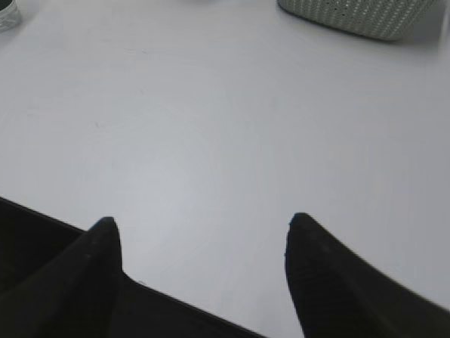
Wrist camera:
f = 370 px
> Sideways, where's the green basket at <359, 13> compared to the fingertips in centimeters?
right by 17.8
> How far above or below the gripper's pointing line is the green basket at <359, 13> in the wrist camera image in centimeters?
up by 5.7
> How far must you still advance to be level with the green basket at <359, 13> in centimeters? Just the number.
34.7
